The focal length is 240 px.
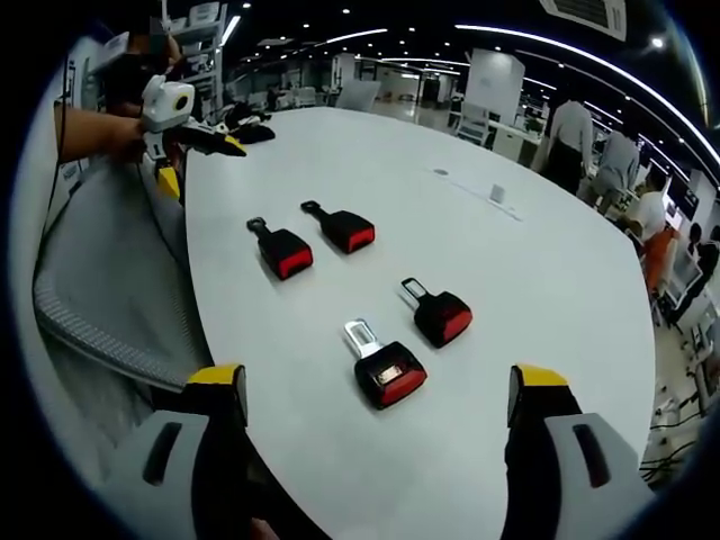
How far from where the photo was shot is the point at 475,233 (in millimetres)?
425

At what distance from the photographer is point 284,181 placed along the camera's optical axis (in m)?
0.52

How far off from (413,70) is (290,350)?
20.123 ft

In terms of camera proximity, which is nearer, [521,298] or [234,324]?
[234,324]

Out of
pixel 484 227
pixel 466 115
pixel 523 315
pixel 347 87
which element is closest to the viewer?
pixel 523 315

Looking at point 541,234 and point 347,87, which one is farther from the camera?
point 347,87

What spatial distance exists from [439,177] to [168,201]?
2.317ft

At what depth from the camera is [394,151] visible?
78.1 centimetres

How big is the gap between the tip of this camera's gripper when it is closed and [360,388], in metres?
0.09

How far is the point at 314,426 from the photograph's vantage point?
0.17 meters

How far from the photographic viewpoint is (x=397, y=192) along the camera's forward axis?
51.8 cm

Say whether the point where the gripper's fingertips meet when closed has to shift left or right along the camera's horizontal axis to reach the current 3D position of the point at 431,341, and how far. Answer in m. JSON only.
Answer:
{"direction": "right", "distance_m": 0.065}

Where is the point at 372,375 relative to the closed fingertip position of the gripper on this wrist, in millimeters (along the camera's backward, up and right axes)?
(-60, -26, 1)

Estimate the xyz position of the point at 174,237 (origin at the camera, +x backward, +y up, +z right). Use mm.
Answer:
(-346, 60, -368)

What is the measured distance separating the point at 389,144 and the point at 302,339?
2.772 ft

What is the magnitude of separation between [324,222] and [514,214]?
0.48 meters

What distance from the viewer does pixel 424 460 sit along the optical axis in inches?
5.93

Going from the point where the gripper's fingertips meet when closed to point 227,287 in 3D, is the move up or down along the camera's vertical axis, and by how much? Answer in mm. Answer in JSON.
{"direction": "up", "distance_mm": 38}

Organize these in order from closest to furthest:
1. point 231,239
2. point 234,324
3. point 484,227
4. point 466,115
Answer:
point 234,324, point 231,239, point 484,227, point 466,115

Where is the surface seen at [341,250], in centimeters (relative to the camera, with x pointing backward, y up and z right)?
(-34.6, 2.8, -3.7)

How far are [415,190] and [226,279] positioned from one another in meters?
0.45

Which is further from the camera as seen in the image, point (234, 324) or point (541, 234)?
point (541, 234)

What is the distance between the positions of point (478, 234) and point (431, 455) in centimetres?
38.7

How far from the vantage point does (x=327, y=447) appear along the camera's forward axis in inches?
6.16

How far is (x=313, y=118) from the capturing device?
48.52 inches

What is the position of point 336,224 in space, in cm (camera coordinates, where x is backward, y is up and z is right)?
(-34.1, 6.5, -4.4)

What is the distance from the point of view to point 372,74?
14.113 ft
